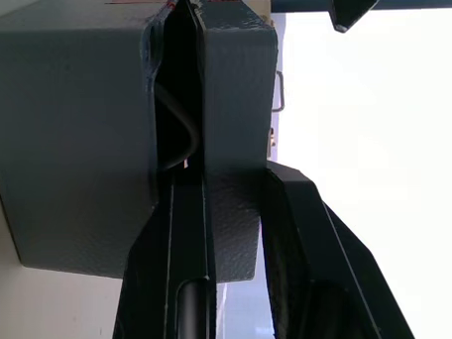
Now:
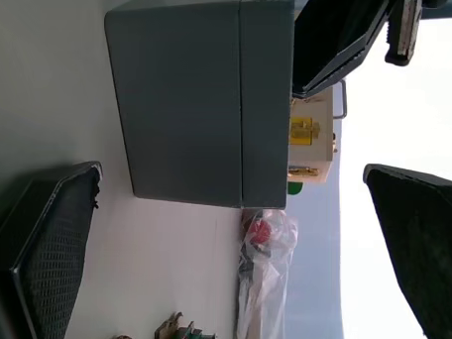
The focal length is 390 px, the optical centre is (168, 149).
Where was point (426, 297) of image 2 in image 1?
on the gripper
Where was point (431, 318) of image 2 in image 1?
on the gripper
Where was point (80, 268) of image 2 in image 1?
on the gripper
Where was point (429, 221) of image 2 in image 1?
on the gripper
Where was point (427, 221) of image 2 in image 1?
on the gripper
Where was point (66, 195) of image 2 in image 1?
on the gripper
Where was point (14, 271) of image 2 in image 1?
on the gripper
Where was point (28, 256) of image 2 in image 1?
on the gripper
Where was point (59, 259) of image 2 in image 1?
on the gripper
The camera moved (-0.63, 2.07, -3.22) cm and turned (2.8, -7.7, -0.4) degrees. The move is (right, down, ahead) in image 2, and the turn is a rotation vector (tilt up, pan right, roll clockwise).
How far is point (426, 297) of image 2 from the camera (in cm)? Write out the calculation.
In image 1: it moves with the camera, so can't triangulate
Depth by eye ~ 7.5 cm
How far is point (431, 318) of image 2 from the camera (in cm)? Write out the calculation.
In image 1: it moves with the camera, so can't triangulate
Depth by eye ~ 7.4 cm
